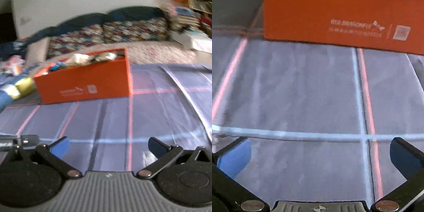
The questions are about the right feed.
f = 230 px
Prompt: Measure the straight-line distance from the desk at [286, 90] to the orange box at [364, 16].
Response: 0.134 m.

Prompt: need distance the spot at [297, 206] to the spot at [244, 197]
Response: 0.019 m.

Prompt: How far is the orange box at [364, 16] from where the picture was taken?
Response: 0.270 m.

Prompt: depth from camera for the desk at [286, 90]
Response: 0.248 m.

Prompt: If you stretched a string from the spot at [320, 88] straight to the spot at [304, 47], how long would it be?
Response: 0.077 m.

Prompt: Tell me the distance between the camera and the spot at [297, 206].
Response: 0.065 m.

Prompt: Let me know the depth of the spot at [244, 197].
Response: 0.069 m.

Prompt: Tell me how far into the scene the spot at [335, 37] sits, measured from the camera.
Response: 0.296 m.

